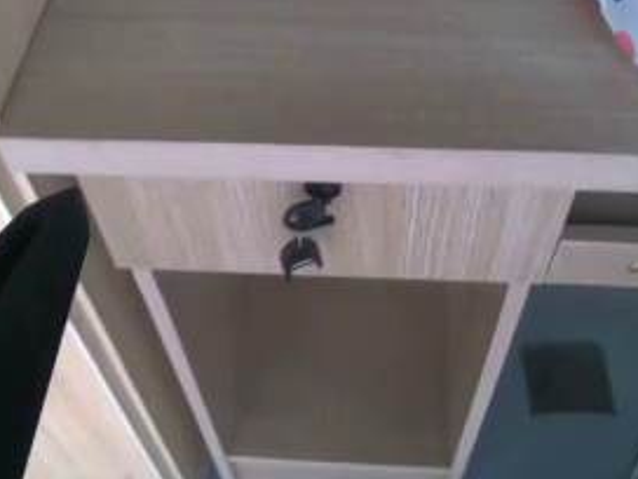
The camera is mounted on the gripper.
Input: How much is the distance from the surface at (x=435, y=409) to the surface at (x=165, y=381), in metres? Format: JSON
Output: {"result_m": 0.333}
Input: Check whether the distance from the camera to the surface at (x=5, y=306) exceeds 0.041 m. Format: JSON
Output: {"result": true}
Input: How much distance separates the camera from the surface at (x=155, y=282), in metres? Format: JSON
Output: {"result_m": 0.576}
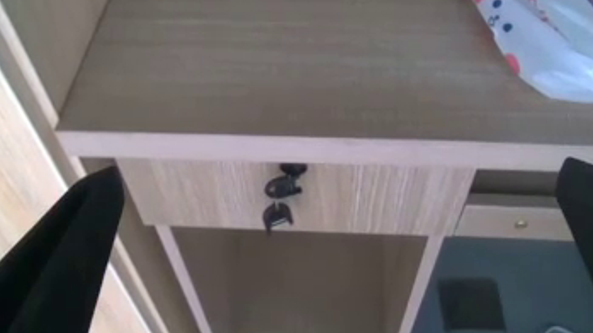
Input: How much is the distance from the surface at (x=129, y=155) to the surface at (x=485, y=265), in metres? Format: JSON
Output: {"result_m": 0.877}
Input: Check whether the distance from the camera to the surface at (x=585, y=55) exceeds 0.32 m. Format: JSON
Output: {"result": true}
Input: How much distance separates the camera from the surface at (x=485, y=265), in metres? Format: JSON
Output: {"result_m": 1.119}
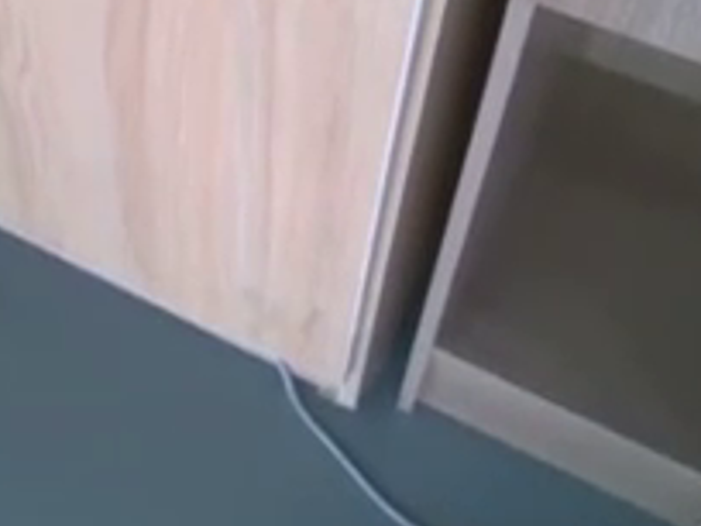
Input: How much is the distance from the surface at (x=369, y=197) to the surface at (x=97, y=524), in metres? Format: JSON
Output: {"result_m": 0.417}
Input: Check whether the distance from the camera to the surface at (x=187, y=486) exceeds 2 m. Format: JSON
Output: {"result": false}
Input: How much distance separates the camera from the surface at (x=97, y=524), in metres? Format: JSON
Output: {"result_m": 0.996}
